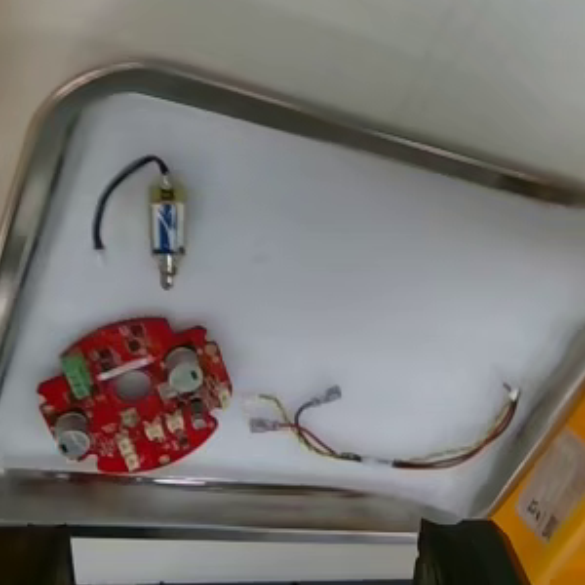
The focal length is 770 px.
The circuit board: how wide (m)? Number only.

0.089

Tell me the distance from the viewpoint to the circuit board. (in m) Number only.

0.382

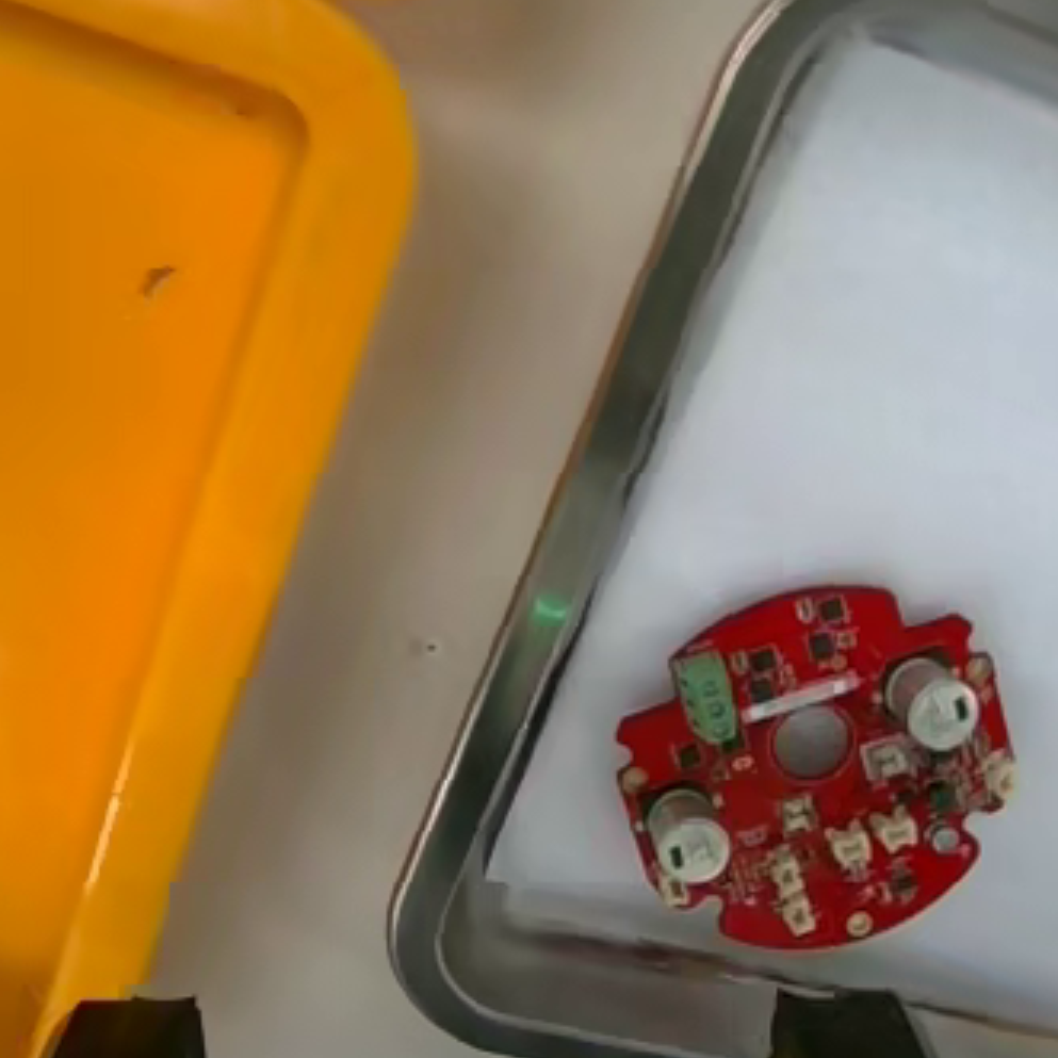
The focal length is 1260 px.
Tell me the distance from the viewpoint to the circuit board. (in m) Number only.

0.298

